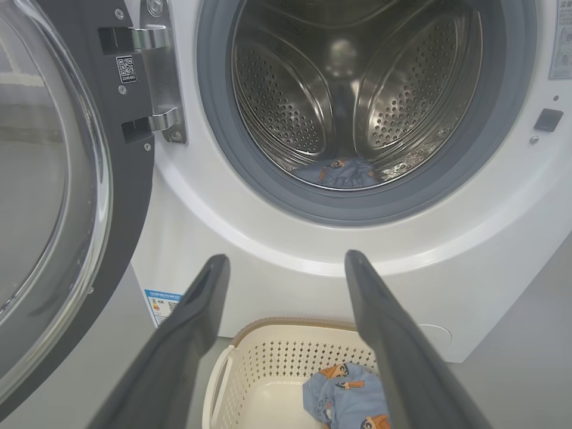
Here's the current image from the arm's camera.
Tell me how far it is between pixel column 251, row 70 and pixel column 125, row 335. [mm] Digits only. 587
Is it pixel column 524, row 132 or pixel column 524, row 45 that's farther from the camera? pixel column 524, row 132
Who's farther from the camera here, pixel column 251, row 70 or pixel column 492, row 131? pixel column 251, row 70
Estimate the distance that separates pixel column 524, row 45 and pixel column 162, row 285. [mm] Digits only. 531
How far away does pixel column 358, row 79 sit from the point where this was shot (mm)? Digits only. 589
